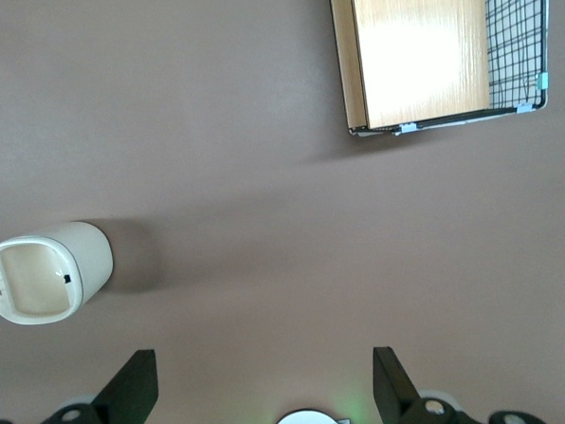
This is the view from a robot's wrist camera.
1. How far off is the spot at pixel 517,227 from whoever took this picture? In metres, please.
0.650 m.
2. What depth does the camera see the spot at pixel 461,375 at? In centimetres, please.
71.3 cm.
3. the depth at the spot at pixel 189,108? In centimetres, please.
60.8 cm.
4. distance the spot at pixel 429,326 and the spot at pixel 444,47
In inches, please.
19.5 in.
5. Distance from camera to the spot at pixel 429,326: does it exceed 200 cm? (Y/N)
N.
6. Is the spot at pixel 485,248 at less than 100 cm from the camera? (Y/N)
Y.
